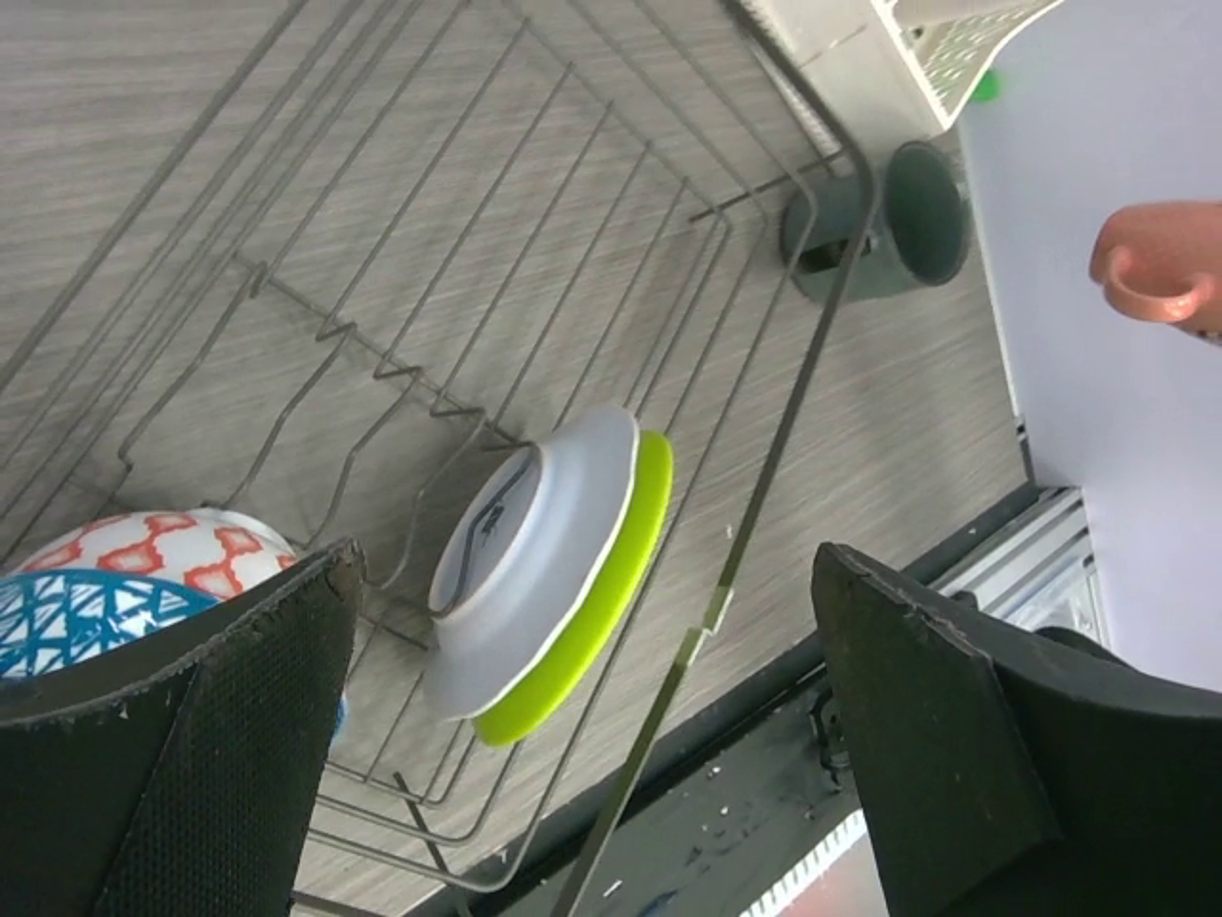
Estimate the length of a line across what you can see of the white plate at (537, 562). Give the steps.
Actual size ≈ 13.7 cm
Edge pixels: (441, 715), (601, 408)
Size in the image = √((601 − 441)² + (715 − 408)²) = 346 px
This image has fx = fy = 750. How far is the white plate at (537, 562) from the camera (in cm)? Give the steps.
Depth = focal length × actual size / size in the image = 750 × 13.7 / 346 = 29.7 cm
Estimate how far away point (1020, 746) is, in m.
0.077
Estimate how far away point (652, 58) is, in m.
0.453
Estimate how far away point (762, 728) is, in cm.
49.6
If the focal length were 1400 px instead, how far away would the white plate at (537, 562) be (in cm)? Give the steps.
Depth = focal length × actual size / size in the image = 1400 × 13.7 / 346 = 55.4 cm
